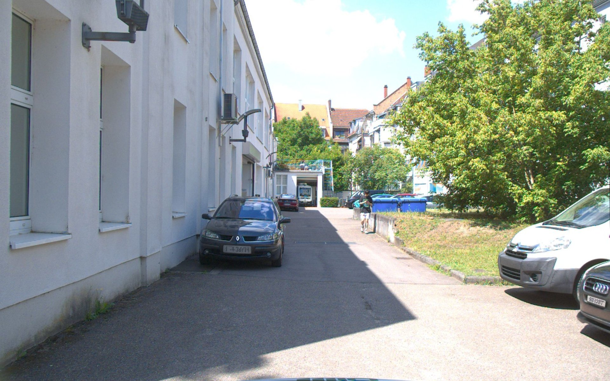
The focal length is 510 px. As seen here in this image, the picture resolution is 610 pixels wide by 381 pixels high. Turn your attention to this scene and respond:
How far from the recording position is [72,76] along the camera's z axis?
566cm

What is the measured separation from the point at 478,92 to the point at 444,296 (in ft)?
35.7

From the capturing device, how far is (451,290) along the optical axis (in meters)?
8.79

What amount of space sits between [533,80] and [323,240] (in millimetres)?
8455

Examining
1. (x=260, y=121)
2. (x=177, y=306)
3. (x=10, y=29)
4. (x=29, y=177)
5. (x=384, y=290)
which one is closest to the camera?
(x=10, y=29)

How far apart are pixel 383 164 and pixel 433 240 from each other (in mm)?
49845

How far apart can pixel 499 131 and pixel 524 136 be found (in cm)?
89

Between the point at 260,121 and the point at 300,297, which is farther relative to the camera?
the point at 260,121

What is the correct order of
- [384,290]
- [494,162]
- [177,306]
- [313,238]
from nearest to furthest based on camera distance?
[177,306], [384,290], [494,162], [313,238]

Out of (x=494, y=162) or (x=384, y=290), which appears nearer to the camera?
(x=384, y=290)

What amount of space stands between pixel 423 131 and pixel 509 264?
11.2 meters

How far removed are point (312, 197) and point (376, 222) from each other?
4292cm

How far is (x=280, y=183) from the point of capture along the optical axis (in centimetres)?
5987

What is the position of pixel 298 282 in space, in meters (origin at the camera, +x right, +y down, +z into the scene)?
(-0.21, 1.63, 9.23)

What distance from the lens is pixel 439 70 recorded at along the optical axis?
19.4m

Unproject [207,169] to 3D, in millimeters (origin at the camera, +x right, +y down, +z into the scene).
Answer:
(-2670, -443, 13341)

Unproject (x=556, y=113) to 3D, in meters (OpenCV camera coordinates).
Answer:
(6.89, -1.97, 14.35)

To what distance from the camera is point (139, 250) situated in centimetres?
806

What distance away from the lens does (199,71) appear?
12616 mm

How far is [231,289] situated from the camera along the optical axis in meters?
8.35

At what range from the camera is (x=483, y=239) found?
14.5 meters

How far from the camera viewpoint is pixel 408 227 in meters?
17.0

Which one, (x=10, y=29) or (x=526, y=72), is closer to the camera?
(x=10, y=29)
